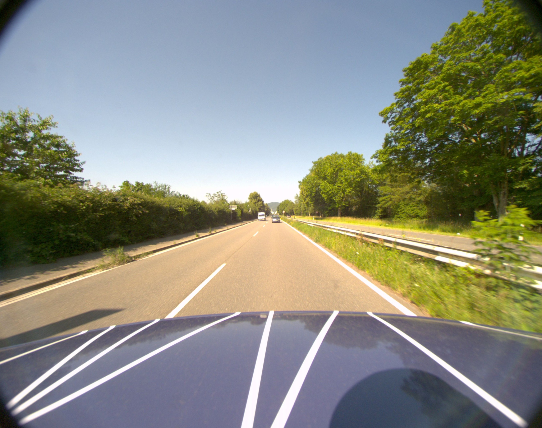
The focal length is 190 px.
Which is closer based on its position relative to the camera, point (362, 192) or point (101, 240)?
point (101, 240)

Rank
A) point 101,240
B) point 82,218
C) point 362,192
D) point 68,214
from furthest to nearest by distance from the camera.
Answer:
point 362,192 > point 101,240 > point 82,218 > point 68,214

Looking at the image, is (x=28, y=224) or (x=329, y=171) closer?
(x=28, y=224)

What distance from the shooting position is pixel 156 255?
9006 mm

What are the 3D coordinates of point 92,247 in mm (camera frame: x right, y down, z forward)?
(-7943, 1363, 8398)

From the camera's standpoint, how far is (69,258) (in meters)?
7.47

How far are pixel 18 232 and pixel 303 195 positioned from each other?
56.7m

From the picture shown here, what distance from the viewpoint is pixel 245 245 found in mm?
10507

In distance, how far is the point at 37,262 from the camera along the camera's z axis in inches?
253

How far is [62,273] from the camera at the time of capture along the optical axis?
5865 mm

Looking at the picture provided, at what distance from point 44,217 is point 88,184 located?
3.25 m

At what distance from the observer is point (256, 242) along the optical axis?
11460 mm

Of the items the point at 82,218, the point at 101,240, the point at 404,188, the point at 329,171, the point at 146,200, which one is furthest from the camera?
the point at 329,171

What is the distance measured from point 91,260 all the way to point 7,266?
1957 mm

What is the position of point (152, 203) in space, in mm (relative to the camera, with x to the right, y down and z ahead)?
(-8188, -899, 13065)

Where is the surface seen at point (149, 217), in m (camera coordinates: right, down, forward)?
(-7.96, 0.11, 12.35)

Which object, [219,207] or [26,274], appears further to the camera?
[219,207]

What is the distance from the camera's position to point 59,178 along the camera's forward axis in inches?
395

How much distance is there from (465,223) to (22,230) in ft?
131

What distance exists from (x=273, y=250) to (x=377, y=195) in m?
47.8

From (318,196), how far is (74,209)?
50135 millimetres

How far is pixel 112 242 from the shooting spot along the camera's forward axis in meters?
9.44

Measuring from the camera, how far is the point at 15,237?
20.0 feet
